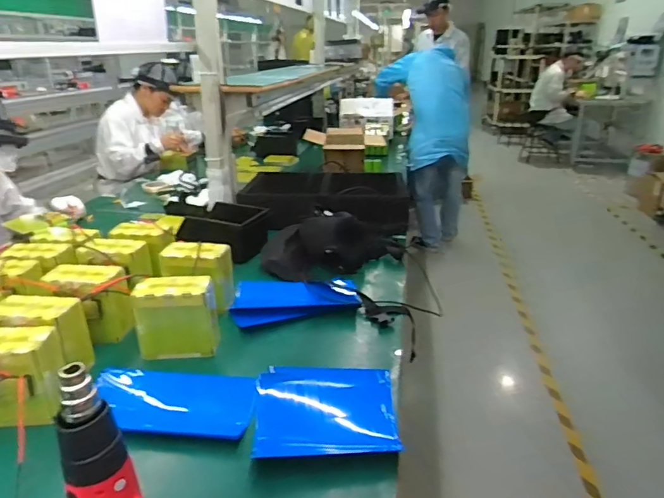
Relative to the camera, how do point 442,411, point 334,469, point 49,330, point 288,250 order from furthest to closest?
point 442,411 > point 288,250 > point 49,330 > point 334,469

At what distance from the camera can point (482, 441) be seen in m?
1.76

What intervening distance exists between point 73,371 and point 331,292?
29.27 inches

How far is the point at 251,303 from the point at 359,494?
1.821 feet

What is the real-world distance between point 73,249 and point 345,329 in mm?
639

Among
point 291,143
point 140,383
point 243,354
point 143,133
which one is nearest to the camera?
point 140,383

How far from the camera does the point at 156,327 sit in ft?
2.97

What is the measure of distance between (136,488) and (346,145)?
1.73 metres

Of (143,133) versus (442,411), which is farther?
(143,133)

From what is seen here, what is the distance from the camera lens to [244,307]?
1106 mm

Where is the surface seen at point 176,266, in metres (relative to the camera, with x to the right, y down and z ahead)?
(-0.335, 0.037, 1.033)

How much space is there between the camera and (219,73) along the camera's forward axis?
144.5 cm

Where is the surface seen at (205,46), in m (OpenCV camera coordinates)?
(-0.356, -0.572, 1.352)

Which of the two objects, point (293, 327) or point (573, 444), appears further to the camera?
point (573, 444)

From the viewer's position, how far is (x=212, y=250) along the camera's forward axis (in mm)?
1072

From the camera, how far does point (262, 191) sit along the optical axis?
5.121 feet

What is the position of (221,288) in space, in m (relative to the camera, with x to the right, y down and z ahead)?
(-0.240, 0.085, 1.036)

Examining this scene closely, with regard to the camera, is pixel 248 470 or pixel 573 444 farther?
pixel 573 444

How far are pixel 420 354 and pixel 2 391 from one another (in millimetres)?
1361

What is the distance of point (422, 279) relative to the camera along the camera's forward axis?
1.42 m

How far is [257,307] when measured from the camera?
3.625 ft

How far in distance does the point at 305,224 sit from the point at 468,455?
1.12 meters

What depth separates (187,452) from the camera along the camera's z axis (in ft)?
2.35
